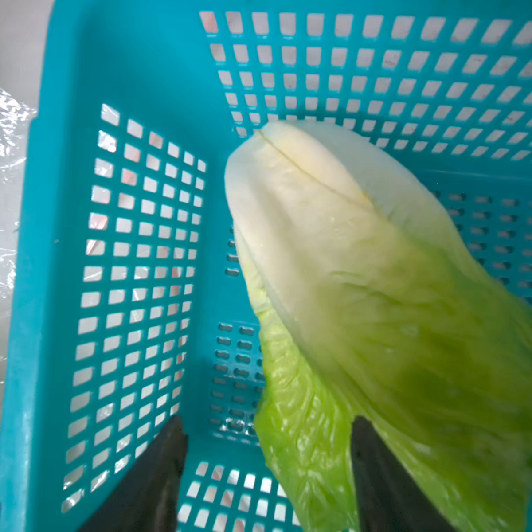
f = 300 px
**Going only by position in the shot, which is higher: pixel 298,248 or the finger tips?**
pixel 298,248

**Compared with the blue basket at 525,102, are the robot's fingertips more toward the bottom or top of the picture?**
bottom

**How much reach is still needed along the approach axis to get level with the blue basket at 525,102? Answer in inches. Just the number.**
3.4

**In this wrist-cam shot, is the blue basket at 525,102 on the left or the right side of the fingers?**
right

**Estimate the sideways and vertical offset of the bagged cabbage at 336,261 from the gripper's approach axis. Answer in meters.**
right: 0.027; up: 0.036

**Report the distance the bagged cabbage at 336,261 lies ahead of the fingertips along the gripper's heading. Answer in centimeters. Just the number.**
4.3

